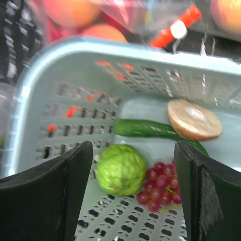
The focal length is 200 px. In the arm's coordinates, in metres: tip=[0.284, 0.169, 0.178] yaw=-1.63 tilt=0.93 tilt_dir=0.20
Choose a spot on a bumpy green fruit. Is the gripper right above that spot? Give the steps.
Bumpy green fruit: pixel (121, 168)
Going straight down, the gripper lands at: (167, 134)
Error right in the picture ≈ -0.052 m
Error up in the picture ≈ -0.044 m
Picture right, in the arm's axes = (cos(yaw), sin(yaw)) = (cos(-1.63), sin(-1.63)) = (-0.059, -0.998)
Picture up, in the arm's axes = (-sin(yaw), cos(yaw)) = (0.998, -0.059)
Move = error right × picture right + error up × picture up = -0.052 × (-0.059, -0.998) + (-0.044) × (0.998, -0.059) = (-0.041, 0.054) m
New position = tip + move = (0.284, 0.169) + (-0.041, 0.054) = (0.243, 0.223) m
Length of the move = √((-0.041)² + 0.054²) = 0.068 m
Lined up (within 0.02 m)? 0.068 ≥ 0.02, so no
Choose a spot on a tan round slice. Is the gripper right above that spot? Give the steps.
Tan round slice: pixel (194, 119)
Going straight down, the gripper lands at: (167, 134)
Error right in the picture ≈ 0.039 m
Error up in the picture ≈ 0.020 m
Picture right, in the arm's axes = (cos(yaw), sin(yaw)) = (cos(-1.63), sin(-1.63)) = (-0.059, -0.998)
Picture up, in the arm's axes = (-sin(yaw), cos(yaw)) = (0.998, -0.059)
Move = error right × picture right + error up × picture up = 0.039 × (-0.059, -0.998) + 0.020 × (0.998, -0.059) = (0.018, -0.040) m
New position = tip + move = (0.284, 0.169) + (0.018, -0.040) = (0.302, 0.129) m
Length of the move = √(0.018² + (-0.040)²) = 0.044 m
Lined up (within 0.02 m)? 0.044 ≥ 0.02, so no
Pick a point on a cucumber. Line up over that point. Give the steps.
Cucumber: pixel (146, 129)
Going straight down, the gripper lands at: (167, 134)
Error right in the picture ≈ -0.029 m
Error up in the picture ≈ 0.007 m
Picture right, in the arm's axes = (cos(yaw), sin(yaw)) = (cos(-1.63), sin(-1.63)) = (-0.059, -0.998)
Picture up, in the arm's axes = (-sin(yaw), cos(yaw)) = (0.998, -0.059)
Move = error right × picture right + error up × picture up = -0.029 × (-0.059, -0.998) + 0.007 × (0.998, -0.059) = (0.009, 0.029) m
New position = tip + move = (0.284, 0.169) + (0.009, 0.029) = (0.293, 0.198) m
Length of the move = √(0.009² + 0.029²) = 0.030 m
Lined up already (within 0.02 m)? 0.030 ≥ 0.02, so no
